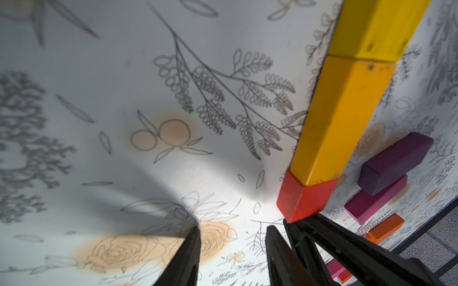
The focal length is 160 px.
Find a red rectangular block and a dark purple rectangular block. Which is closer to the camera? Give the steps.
Red rectangular block: pixel (301, 201), depth ≈ 9.5 cm
Dark purple rectangular block: pixel (385, 168), depth ≈ 12.9 cm
Depths: 9.5 < 12.9
Answer: red rectangular block
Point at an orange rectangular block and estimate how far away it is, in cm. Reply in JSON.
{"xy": [393, 222], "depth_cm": 26.8}
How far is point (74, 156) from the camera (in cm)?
5.2
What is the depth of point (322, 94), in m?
0.073
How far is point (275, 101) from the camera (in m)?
0.072
